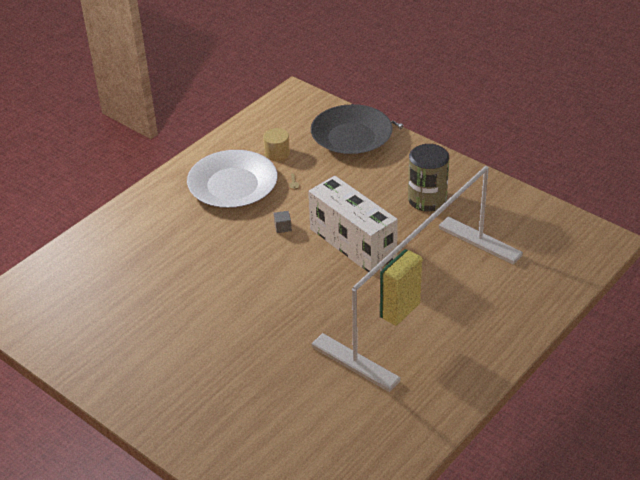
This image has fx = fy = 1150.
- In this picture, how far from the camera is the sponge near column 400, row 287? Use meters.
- 1.82 m
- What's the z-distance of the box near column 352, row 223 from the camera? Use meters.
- 2.00 m
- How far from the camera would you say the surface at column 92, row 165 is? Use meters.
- 3.53 m
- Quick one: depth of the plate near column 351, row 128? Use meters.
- 2.35 m
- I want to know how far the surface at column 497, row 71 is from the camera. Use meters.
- 3.84 m
